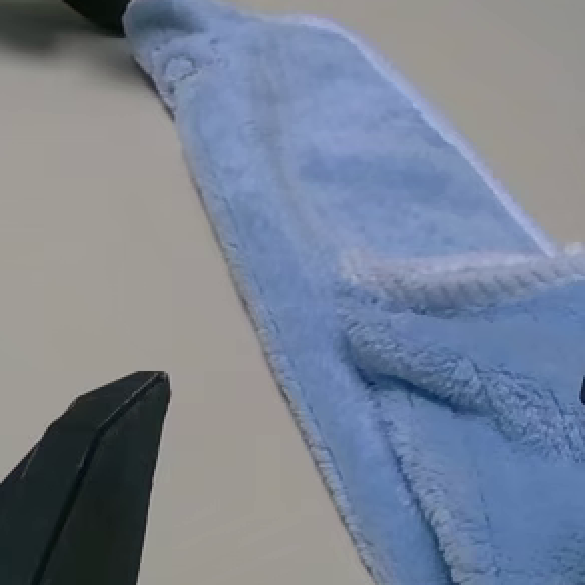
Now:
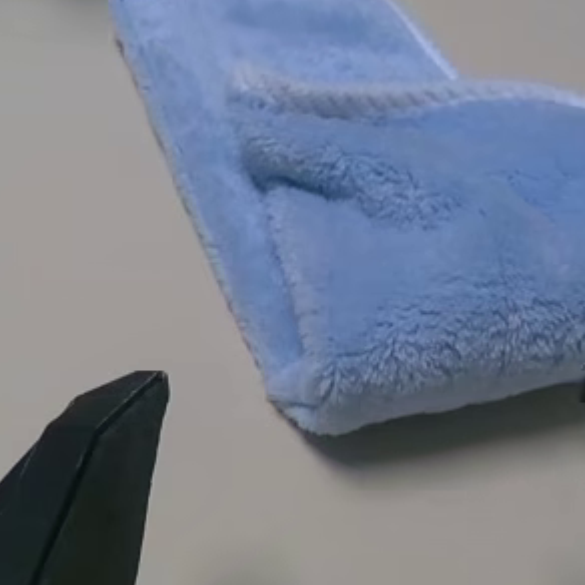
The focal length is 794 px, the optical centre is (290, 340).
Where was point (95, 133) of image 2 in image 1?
[162, 289]
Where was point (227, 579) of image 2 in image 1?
out of view
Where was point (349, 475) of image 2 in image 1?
out of view
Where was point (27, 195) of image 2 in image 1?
[99, 367]
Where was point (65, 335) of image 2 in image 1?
[158, 545]
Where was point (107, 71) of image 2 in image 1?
[166, 214]
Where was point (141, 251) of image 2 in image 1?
[227, 435]
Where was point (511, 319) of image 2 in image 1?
out of view
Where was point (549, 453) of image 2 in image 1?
out of view
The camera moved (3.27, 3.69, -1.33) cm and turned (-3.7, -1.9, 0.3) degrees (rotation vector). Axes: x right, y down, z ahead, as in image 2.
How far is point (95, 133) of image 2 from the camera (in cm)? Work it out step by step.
In image 1: (162, 289)
Lens distortion: small
With the camera's turn undone = (162, 289) rotated by (3.7, 1.9, -0.3) degrees = (188, 238)
Shift in y = 238 - 133 = 105 px
Pixels from centre = 238 - 340 = -102 px
Depth = (focal length * move down - pixels from centre * move ahead) / shift = (794 * 3.69 - (-102) * (-1.33)) / 105 = (2929.86 - 135.66) / 105 = 2794.2 / 105 = 26.6 cm
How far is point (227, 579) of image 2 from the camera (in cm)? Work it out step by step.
In image 1: out of view, so can't triangulate
Depth by eye: about 16.1 cm
